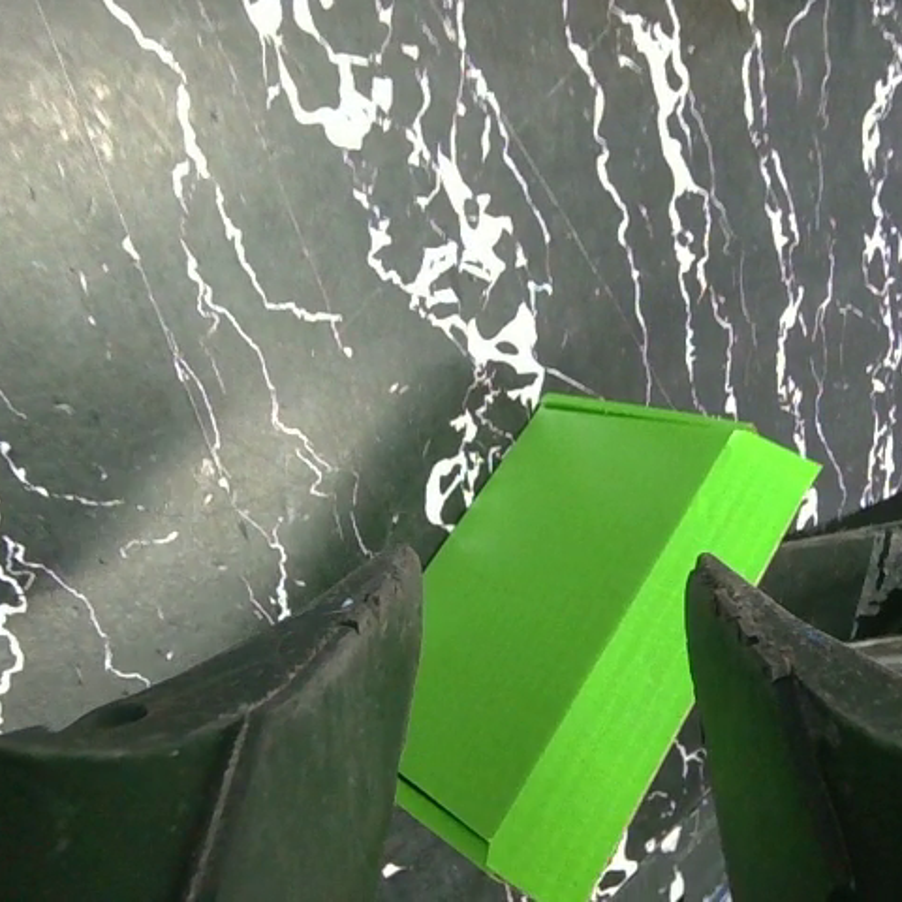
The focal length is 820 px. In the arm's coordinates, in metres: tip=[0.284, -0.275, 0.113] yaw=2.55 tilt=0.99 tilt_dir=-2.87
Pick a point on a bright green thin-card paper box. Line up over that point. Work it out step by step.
Bright green thin-card paper box: pixel (628, 487)
Spot straight below the gripper: (298, 475)
Error right in the picture: about 0.068 m
Error up in the picture: about -0.004 m
Picture right, in the arm's axes = (cos(yaw), sin(yaw)) = (cos(2.55), sin(2.55)) = (-0.830, 0.558)
Picture up, in the arm's axes = (-sin(yaw), cos(yaw)) = (-0.558, -0.830)
Move = error right * picture right + error up * picture up = 0.068 * (-0.830, 0.558) + (-0.004) * (-0.558, -0.830) = (-0.054, 0.041) m
Goal = tip + move = (0.284, -0.275) + (-0.054, 0.041) = (0.230, -0.234) m
Length of the move = sqrt((-0.054)^2 + 0.041^2) = 0.068 m
Lined up before the move (within 0.02 m)? 0.068 >= 0.02, so no
